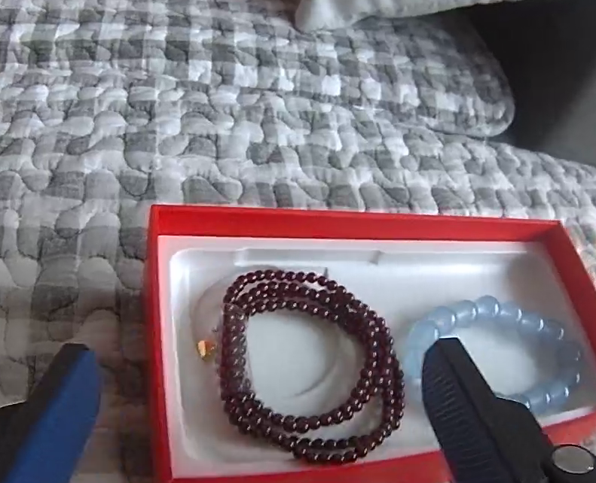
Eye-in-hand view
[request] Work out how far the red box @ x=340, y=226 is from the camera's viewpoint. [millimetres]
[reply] The depth is 203 mm.
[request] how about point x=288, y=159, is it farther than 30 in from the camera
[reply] no
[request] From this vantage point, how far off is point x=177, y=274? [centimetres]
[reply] About 18.1 cm.
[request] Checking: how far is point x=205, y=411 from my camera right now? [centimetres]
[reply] I'd estimate 15.8 cm.
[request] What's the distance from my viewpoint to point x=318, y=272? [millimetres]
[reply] About 203 mm from the camera.
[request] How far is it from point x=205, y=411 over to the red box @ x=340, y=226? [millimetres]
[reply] roughly 84 mm
